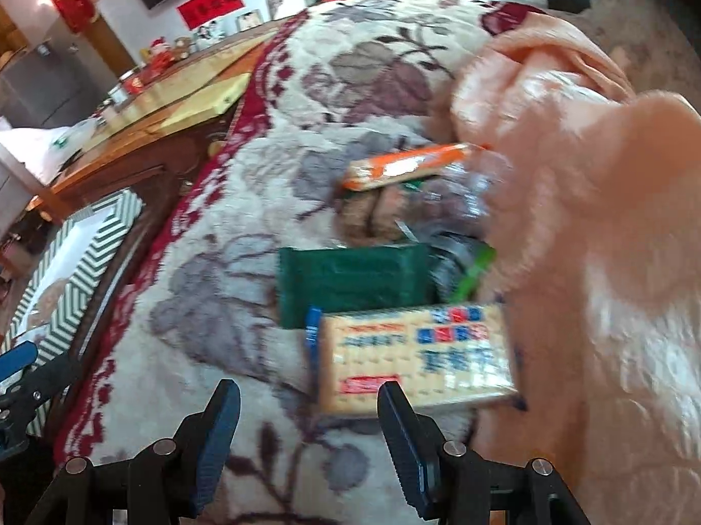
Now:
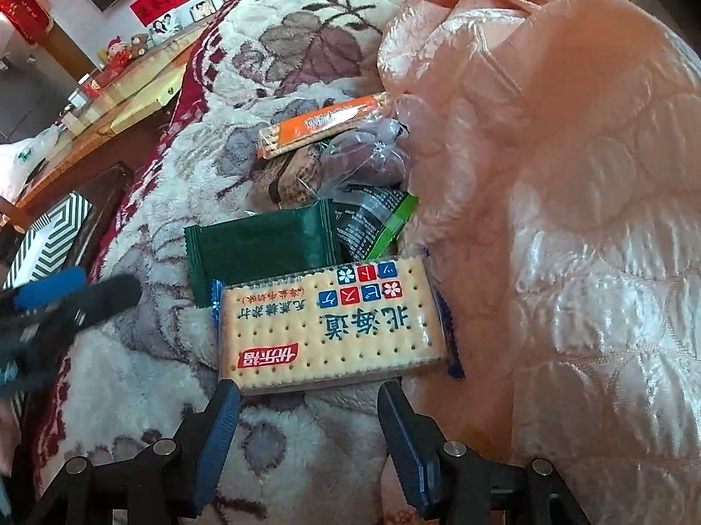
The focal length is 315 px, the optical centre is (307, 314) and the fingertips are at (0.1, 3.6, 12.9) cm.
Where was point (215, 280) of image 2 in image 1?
[313, 306]
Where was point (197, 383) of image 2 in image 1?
[278, 403]
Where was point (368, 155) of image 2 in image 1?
[460, 206]
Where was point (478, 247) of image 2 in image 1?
[543, 299]
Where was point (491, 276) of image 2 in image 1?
[552, 325]
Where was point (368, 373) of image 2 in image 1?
[456, 404]
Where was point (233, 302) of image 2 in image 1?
[333, 330]
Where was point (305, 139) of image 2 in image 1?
[396, 178]
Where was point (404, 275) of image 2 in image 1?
[488, 320]
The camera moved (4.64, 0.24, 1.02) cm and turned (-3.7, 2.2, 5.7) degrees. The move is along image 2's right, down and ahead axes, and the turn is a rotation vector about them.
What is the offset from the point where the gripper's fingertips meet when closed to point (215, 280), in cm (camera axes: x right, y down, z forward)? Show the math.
Same point in image 1: (313, 306)
Lens distortion: small
With the camera's turn undone = (313, 306) rotated by (3.7, -2.2, -5.7) degrees = (299, 286)
Parallax in x = 299 − 215 = 84 px
Pixels from centre = 299 − 307 = -8 px
Depth = (focal length × move right − pixels from centre × move ahead) / parallax = (315 × 4.64 − (-8) × 1.02) / 84 = (1461.6 − (-8.16)) / 84 = 1469.76 / 84 = 17.5 cm
Right of the camera ≈ -5.3 cm
Down from the camera ≈ -2.0 cm
From the fingertips = (right, down, depth) − fingertips = (-5.3, -2.0, 17.5) − (0.1, 3.6, 12.9) = (-5.4, -5.6, 4.6) cm
Would the fingertips close on that exact spot? no
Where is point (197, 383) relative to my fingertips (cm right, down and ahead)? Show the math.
Same point in image 1: (278, 403)
Lens distortion: too large to triangulate
Depth ≈ 18.0 cm
Right of the camera ≈ -6.7 cm
Down from the camera ≈ 4.2 cm
From the fingertips = (right, down, depth) − fingertips = (-6.7, 4.2, 18.0) − (0.1, 3.6, 12.9) = (-6.8, 0.6, 5.1) cm
Would the fingertips close on that exact spot? no
